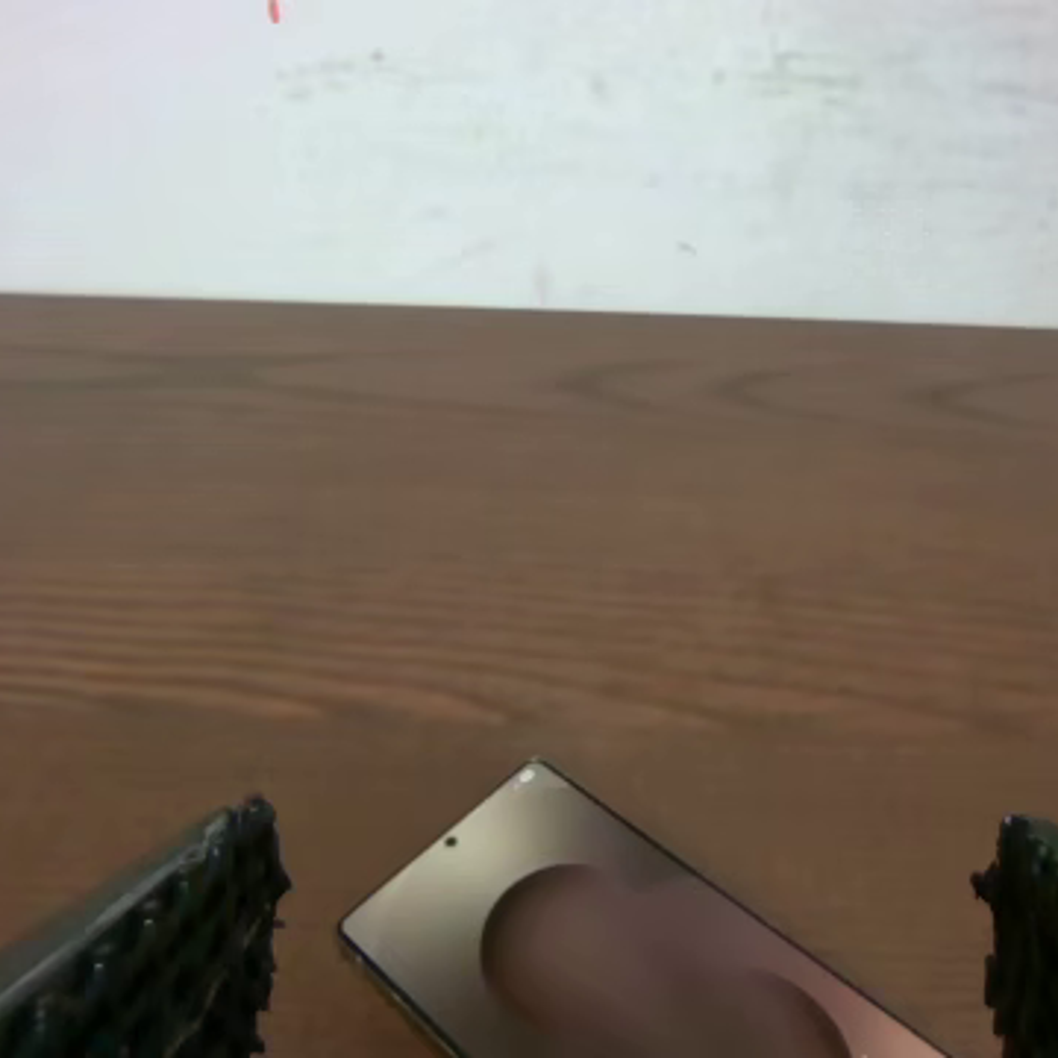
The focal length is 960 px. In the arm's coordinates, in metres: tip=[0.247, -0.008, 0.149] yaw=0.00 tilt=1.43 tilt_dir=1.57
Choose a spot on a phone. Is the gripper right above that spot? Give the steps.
Phone: pixel (592, 941)
Where the gripper would land: below the picture
Offset right in the picture: about -0.010 m
Offset up in the picture: about 0.085 m
Picture right, in the arm's axes = (cos(yaw), sin(yaw)) = (cos(0.00), sin(0.00)) = (1.000, 0.000)
Picture up, in the arm's axes = (-sin(yaw), cos(yaw)) = (0.000, 1.000)
Move = offset right * picture right + offset up * picture up = -0.010 * (1.000, 0.000) + 0.085 * (0.000, 1.000) = (-0.010, 0.085) m
Goal = tip + move = (0.247, -0.008) + (-0.010, 0.085) = (0.237, 0.077) m
Distance to move = sqrt((-0.010)^2 + 0.085^2) = 0.086 m
Lined up (within 0.02 m)? 0.086 >= 0.02, so no
